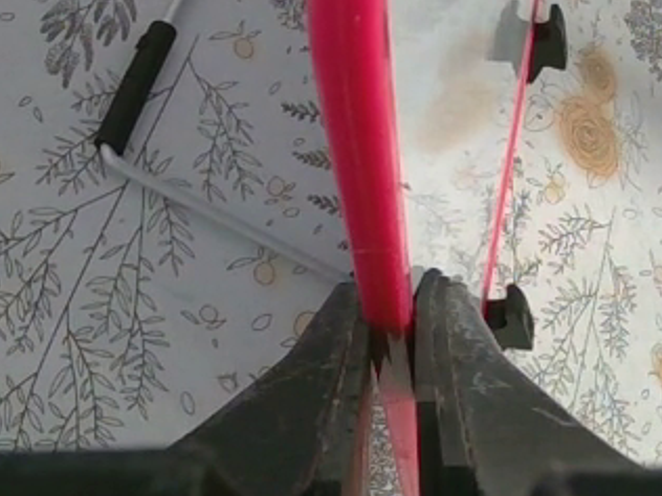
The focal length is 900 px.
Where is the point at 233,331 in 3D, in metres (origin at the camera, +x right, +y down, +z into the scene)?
(-0.032, 0.028, 0.310)

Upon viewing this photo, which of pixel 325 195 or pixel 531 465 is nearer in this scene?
pixel 531 465

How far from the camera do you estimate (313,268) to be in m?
0.33

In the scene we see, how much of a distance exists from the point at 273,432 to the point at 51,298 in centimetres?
21.5

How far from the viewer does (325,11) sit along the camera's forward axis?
7.4 centimetres

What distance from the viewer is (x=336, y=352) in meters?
0.10

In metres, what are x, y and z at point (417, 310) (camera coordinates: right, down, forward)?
(0.012, 0.008, 0.122)

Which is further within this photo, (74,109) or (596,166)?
(596,166)

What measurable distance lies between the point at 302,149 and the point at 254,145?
2.1 centimetres

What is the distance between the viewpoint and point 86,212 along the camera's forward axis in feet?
0.97

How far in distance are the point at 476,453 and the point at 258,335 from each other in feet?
0.79

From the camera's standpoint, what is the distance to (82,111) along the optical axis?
304 mm

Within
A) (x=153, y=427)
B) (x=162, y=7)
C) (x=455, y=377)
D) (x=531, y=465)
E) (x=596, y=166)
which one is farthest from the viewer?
(x=596, y=166)

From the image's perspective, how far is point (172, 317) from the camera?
0.989 ft

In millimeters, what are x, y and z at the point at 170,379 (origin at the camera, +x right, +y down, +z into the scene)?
(-50, 41, 295)

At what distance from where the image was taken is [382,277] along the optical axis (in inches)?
4.27

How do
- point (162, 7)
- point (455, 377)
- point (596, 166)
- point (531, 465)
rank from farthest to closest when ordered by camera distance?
1. point (596, 166)
2. point (162, 7)
3. point (455, 377)
4. point (531, 465)

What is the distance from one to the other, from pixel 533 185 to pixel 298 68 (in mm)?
125

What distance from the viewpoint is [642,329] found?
0.42 metres

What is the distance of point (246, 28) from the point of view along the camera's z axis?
34.8 centimetres

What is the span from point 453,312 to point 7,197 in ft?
0.67

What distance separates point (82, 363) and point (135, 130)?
0.08 m

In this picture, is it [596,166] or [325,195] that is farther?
[596,166]
